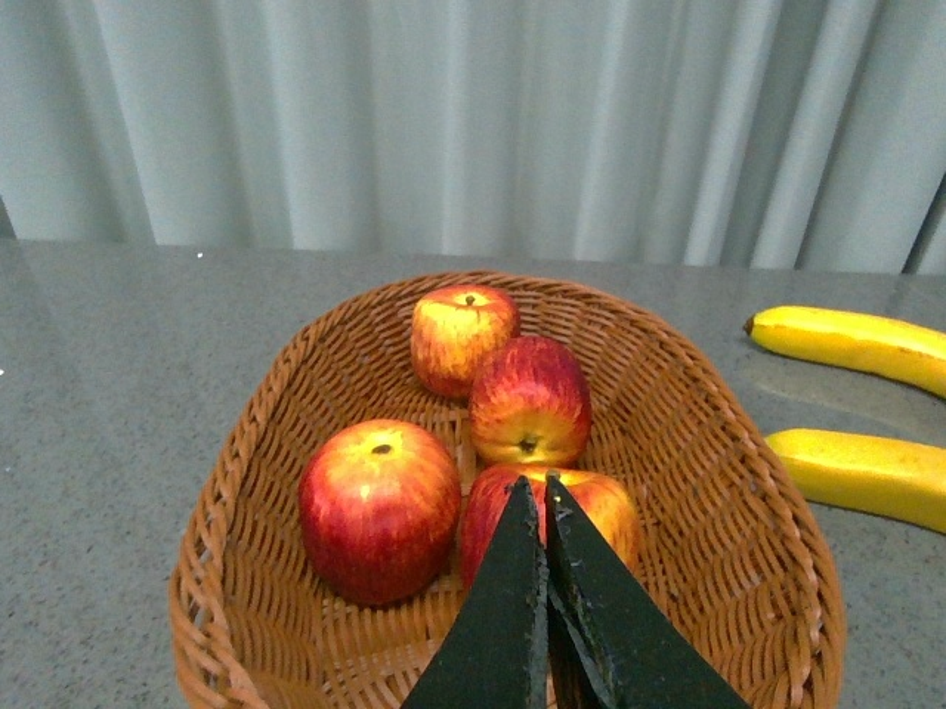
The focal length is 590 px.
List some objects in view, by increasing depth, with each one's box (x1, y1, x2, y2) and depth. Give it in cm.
1. red apple: [460, 464, 642, 588], 21.2 cm
2. red apple: [299, 419, 461, 606], 22.4 cm
3. brown wicker basket: [169, 272, 845, 708], 23.9 cm
4. red apple: [469, 335, 591, 465], 28.9 cm
5. yellow banana: [766, 428, 946, 533], 30.4 cm
6. red apple: [411, 285, 520, 399], 34.2 cm
7. yellow banana: [743, 304, 946, 397], 42.8 cm

